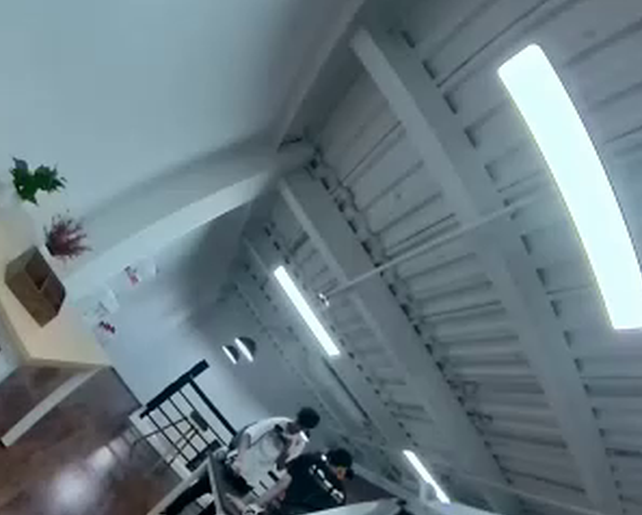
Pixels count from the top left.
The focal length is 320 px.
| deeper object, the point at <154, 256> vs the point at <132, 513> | point at <154, 256> |
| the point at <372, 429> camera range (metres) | 4.59 |
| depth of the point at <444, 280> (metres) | 2.59 |
